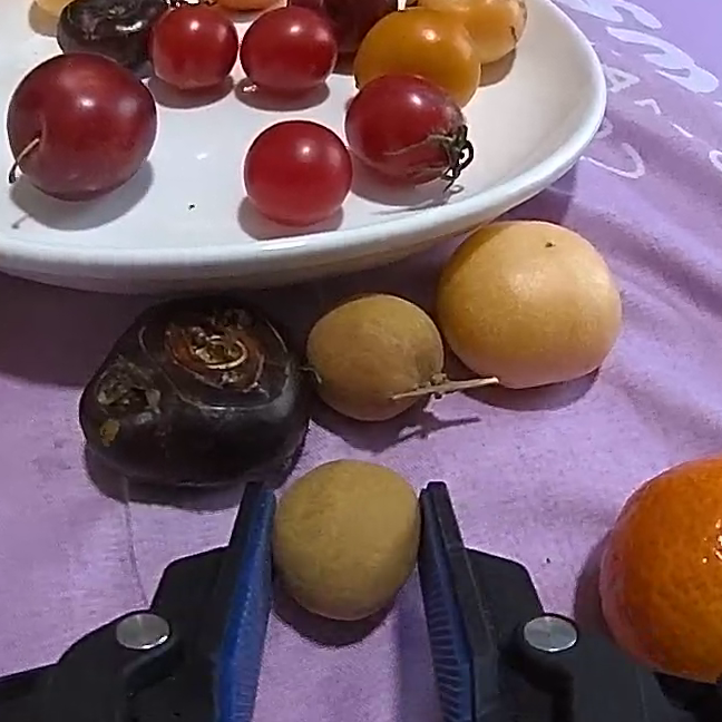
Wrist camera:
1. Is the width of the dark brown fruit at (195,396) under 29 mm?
nope
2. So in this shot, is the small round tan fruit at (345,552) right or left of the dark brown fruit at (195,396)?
right
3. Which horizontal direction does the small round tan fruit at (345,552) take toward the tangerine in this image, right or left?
right
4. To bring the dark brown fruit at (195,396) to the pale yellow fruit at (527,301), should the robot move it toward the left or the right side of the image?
right
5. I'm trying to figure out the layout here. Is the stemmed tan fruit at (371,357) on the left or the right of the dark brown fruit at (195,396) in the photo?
right
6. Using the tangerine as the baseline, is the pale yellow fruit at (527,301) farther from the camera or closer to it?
farther
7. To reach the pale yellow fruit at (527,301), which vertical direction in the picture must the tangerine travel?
up
